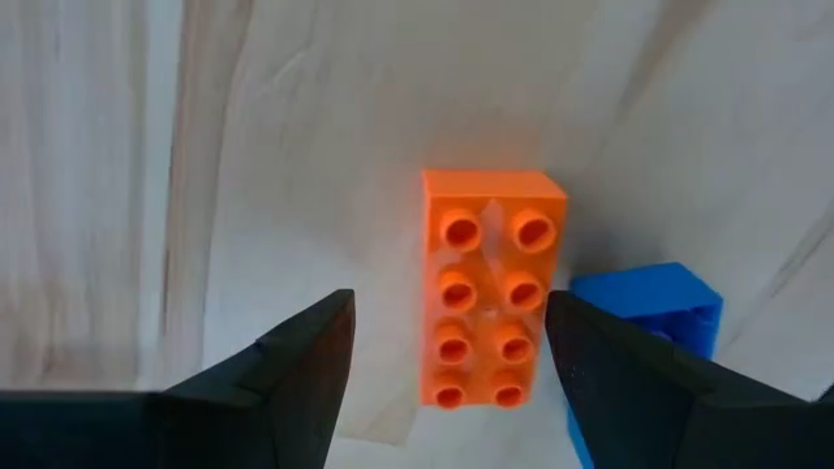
Does the blue block at x=656, y=295 appear somewhere other than right of the photo's centre? No
If I poke the right side of the blue block at x=656, y=295, as seen in the image, does it move closer to the orange-red block at x=497, y=210? Yes
